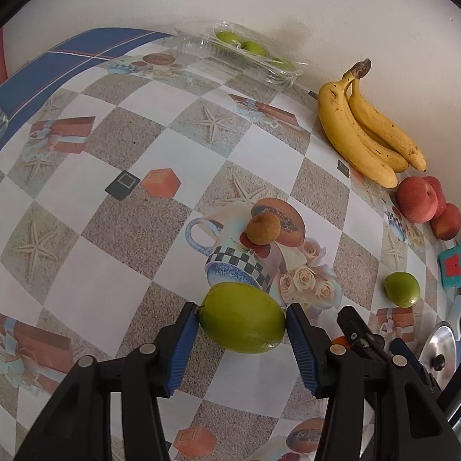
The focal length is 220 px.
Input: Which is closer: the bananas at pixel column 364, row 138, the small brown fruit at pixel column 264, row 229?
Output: Closer: the small brown fruit
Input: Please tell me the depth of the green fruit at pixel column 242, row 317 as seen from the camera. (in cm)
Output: The green fruit at pixel column 242, row 317 sits about 10.4 cm away.
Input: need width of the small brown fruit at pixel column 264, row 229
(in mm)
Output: 26 mm wide.
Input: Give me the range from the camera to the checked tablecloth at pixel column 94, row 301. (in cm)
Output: Depth: 12.0 cm.
